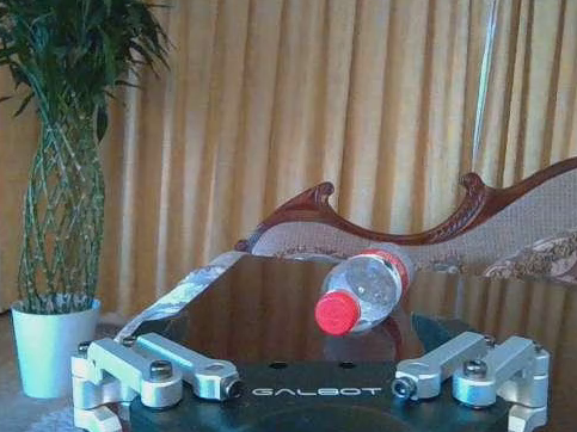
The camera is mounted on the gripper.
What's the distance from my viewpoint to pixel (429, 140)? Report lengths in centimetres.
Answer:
Maybe 232.1 cm.
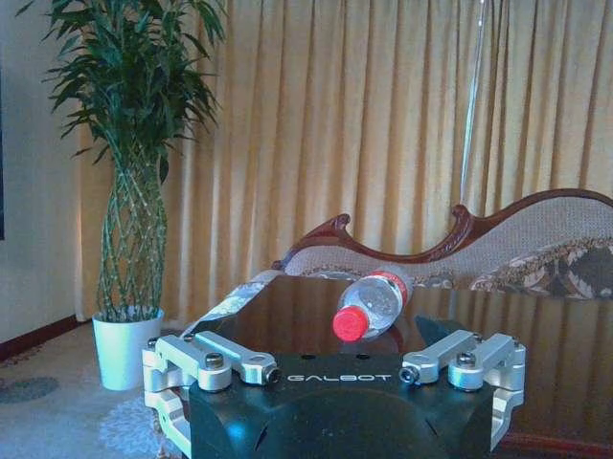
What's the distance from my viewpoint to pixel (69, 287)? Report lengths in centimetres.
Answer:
Maybe 250.8 cm.
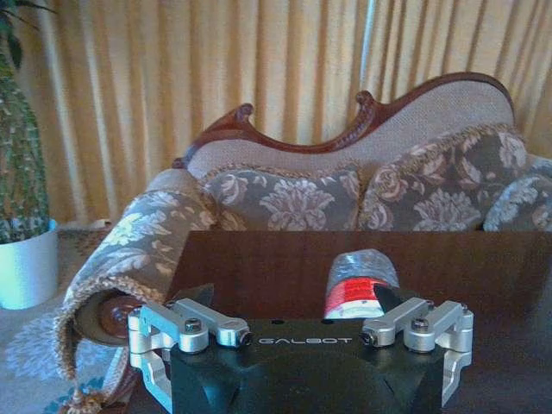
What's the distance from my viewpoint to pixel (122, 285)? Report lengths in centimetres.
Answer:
Maybe 74.0 cm.
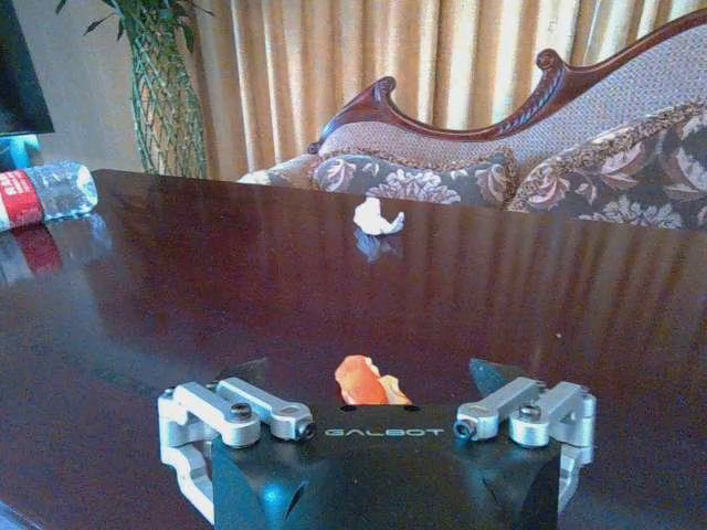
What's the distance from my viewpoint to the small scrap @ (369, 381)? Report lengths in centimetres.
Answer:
Maybe 20.8 cm.
